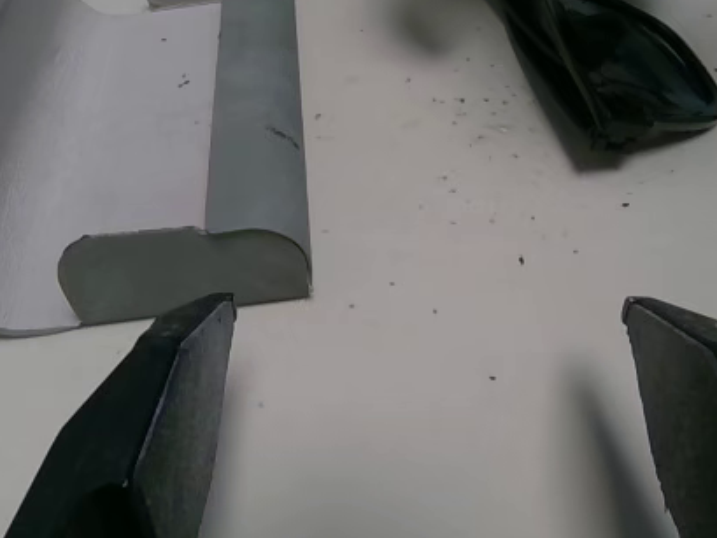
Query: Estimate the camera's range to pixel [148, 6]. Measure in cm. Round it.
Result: 26 centimetres
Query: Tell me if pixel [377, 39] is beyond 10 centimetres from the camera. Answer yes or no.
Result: yes
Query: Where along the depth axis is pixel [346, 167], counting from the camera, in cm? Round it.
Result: 19 centimetres
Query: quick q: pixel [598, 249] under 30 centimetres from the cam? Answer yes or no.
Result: yes
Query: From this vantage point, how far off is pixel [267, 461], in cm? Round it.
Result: 14 centimetres
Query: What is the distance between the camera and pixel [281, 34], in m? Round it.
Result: 0.20 metres
